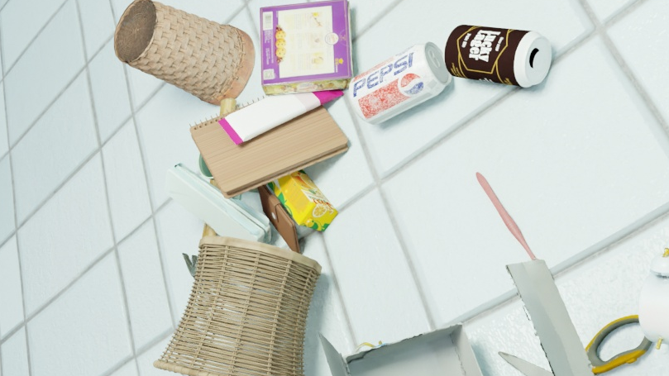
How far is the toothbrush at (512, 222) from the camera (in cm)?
96.3
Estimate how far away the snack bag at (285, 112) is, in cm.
121.4
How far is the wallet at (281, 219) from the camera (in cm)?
121.4
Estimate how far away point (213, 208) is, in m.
1.21
